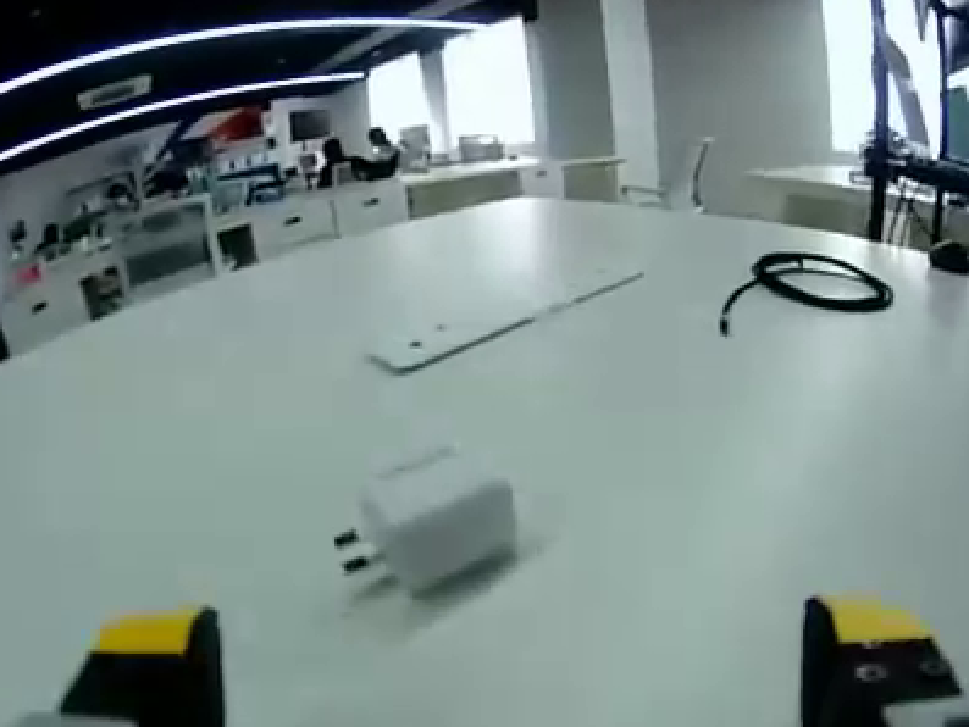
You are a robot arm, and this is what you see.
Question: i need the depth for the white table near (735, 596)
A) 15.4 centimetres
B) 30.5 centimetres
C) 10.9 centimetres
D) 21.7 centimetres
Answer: A

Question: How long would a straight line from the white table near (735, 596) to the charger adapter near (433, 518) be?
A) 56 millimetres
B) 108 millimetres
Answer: B

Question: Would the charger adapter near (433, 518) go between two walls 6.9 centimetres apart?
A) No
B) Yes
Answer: B

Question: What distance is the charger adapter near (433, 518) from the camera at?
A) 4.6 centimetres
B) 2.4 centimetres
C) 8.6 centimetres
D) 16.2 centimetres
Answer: D

